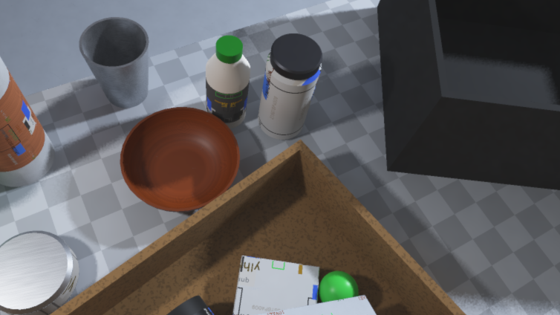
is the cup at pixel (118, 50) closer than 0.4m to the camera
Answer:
no
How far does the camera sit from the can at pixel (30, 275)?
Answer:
0.473m
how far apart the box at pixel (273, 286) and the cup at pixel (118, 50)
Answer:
0.353m
